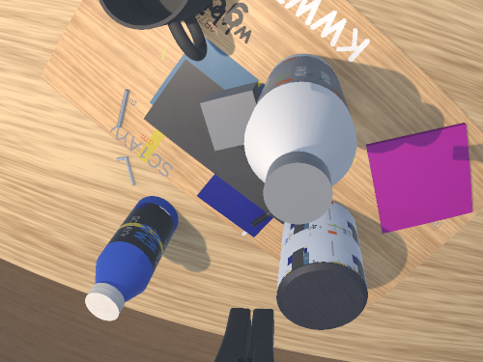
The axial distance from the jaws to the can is 6.9 inches.
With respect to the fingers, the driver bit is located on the left.
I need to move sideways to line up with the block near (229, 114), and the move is 1.5 inches left.
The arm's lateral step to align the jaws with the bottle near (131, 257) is 4.7 inches left.
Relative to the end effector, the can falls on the right.
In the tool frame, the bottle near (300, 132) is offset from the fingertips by 0.7 inches right, 1.6 inches up and 3.7 inches forward.
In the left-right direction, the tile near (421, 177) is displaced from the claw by 5.5 inches right.
